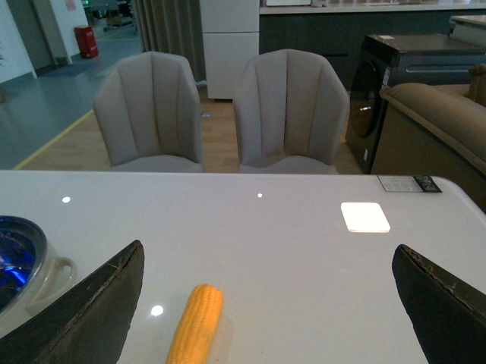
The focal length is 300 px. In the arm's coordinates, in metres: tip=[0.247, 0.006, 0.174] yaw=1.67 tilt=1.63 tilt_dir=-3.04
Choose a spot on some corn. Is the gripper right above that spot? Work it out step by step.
Corn: pixel (198, 324)
Going straight down, the gripper lands: below the image
Error right in the image ≈ -0.073 m
Error up in the image ≈ 0.184 m
Image right, in the arm's axes = (cos(yaw), sin(yaw)) = (cos(1.67), sin(1.67)) = (-0.099, 0.995)
Image up, in the arm's axes = (-sin(yaw), cos(yaw)) = (-0.995, -0.099)
Move = error right * image right + error up * image up = -0.073 * (-0.099, 0.995) + 0.184 * (-0.995, -0.099) = (-0.176, -0.091) m
Goal = tip + move = (0.247, 0.006) + (-0.176, -0.091) = (0.071, -0.085) m
Distance to move = sqrt((-0.176)^2 + (-0.091)^2) = 0.198 m
Lined up (within 0.02 m)? 0.198 >= 0.02, so no
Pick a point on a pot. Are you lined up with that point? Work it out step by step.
Pot: pixel (34, 277)
Going straight down, the gripper lands: below the image
Error right in the image ≈ -0.261 m
Error up in the image ≈ 0.187 m
Image right, in the arm's axes = (cos(yaw), sin(yaw)) = (cos(1.67), sin(1.67)) = (-0.099, 0.995)
Image up, in the arm's axes = (-sin(yaw), cos(yaw)) = (-0.995, -0.099)
Move = error right * image right + error up * image up = -0.261 * (-0.099, 0.995) + 0.187 * (-0.995, -0.099) = (-0.160, -0.278) m
Goal = tip + move = (0.247, 0.006) + (-0.160, -0.278) = (0.087, -0.272) m
Distance to move = sqrt((-0.160)^2 + (-0.278)^2) = 0.321 m
Lined up (within 0.02 m)? 0.321 >= 0.02, so no
